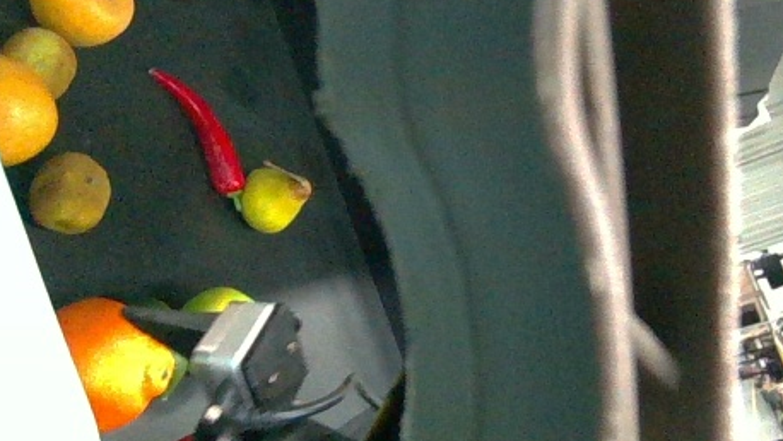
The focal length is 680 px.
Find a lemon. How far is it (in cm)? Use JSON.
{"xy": [276, 194], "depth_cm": 73.7}
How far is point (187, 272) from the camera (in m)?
0.650
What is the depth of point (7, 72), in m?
0.474
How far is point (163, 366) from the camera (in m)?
0.469
